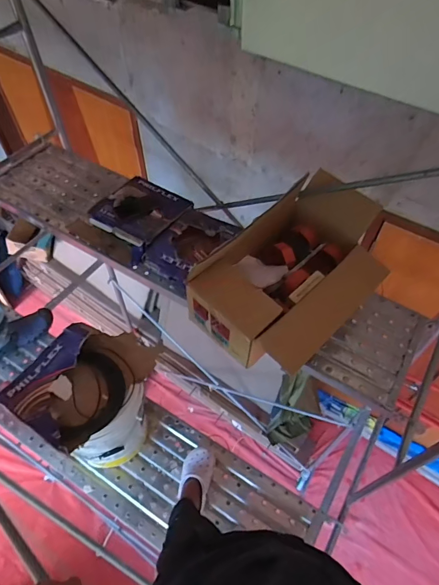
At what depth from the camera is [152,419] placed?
4.592 ft

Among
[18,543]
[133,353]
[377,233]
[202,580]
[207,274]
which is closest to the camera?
[202,580]

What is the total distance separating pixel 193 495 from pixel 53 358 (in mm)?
601

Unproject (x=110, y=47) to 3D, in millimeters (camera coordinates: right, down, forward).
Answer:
(-627, -1411, 2327)

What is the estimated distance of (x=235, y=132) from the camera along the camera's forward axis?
7.124ft

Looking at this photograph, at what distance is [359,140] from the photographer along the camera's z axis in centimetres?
179.1

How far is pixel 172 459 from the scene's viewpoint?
1.329 m

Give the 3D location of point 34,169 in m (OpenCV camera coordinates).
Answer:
(-0.746, -0.493, 1.609)

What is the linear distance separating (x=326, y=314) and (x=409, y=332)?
0.935 ft

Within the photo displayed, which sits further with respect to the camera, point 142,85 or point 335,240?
point 142,85

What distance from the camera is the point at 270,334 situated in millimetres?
969

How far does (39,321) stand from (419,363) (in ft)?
5.003

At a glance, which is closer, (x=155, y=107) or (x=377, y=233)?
(x=377, y=233)

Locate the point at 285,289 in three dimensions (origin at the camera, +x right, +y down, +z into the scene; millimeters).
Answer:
(203, -7, 1160)

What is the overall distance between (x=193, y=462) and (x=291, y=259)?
2.479 feet

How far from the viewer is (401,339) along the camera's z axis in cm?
115.4

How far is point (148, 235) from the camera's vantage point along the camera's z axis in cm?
127.7

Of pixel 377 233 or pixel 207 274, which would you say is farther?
pixel 377 233

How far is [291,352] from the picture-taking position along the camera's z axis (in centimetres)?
99.5

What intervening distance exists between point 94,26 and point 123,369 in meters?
2.109

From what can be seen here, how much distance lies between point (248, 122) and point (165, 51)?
0.581 meters

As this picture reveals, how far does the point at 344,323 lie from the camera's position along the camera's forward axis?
1.159 m

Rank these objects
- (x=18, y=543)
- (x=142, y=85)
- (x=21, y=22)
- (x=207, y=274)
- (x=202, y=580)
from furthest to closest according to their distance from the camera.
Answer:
(x=142, y=85), (x=21, y=22), (x=207, y=274), (x=18, y=543), (x=202, y=580)
